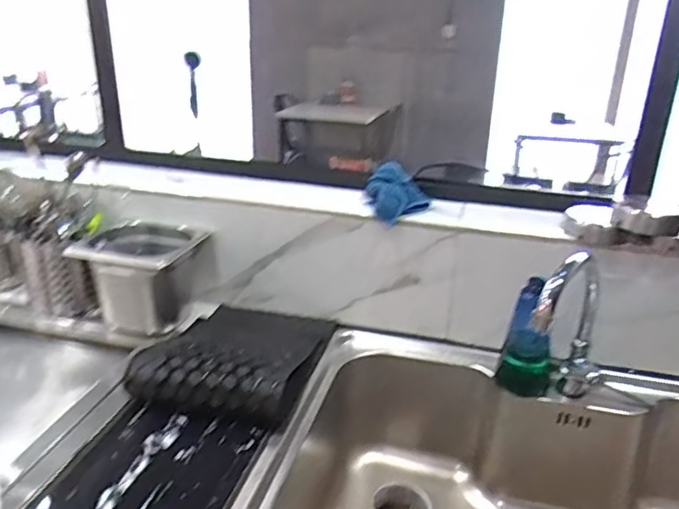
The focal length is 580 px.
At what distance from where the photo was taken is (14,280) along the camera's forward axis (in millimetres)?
1080

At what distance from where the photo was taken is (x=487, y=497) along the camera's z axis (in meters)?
0.923

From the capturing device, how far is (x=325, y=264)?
3.180 feet

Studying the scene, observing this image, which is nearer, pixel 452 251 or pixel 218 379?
pixel 218 379

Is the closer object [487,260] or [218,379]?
[218,379]

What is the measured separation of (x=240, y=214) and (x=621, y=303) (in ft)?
2.140

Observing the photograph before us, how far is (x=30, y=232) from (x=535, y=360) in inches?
32.92

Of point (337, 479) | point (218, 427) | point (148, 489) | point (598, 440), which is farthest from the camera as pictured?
point (337, 479)

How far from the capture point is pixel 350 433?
1010 millimetres

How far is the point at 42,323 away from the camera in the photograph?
3.259 ft

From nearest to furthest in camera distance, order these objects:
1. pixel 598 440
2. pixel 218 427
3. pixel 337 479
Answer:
1. pixel 218 427
2. pixel 598 440
3. pixel 337 479

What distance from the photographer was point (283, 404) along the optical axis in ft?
2.419

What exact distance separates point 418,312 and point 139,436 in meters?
0.460

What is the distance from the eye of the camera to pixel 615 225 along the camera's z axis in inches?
32.82

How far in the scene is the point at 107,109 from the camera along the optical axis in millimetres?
1187

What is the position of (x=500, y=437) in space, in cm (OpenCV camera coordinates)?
(26.6, 30.3, 94.1)

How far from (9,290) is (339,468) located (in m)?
0.685

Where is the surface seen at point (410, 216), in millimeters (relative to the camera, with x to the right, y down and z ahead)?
(114, -60, 918)

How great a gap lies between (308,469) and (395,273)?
0.378 meters

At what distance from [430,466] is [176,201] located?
24.82 inches

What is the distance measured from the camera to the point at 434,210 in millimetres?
941

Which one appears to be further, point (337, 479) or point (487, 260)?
point (337, 479)

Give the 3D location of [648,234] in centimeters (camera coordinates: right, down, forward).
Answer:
(44.9, -2.9, 81.6)
